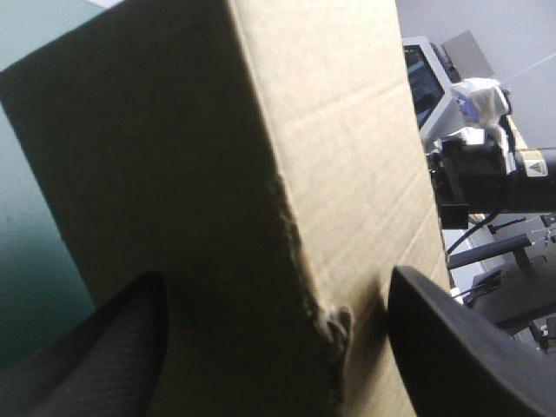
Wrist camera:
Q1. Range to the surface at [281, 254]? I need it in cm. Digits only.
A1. 9.6

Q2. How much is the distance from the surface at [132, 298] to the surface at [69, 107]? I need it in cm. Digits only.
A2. 5.3

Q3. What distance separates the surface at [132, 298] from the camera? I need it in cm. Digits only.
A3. 9.8

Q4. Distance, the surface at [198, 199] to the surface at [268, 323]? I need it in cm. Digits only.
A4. 3.5

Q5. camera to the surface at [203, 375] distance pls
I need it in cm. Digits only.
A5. 12.2

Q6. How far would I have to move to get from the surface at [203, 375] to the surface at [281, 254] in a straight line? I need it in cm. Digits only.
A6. 5.1

